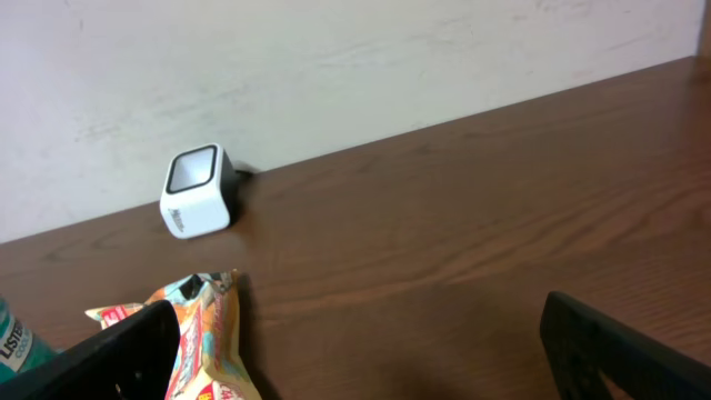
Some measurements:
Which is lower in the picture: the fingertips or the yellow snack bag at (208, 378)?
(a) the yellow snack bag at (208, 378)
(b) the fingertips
a
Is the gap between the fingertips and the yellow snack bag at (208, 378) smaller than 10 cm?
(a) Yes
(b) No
b
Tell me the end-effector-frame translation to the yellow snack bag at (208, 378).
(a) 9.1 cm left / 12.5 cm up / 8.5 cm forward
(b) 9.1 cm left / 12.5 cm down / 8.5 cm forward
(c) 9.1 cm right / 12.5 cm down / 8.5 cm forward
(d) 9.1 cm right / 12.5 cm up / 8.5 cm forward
b
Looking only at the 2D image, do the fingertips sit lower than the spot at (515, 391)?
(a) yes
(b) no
b
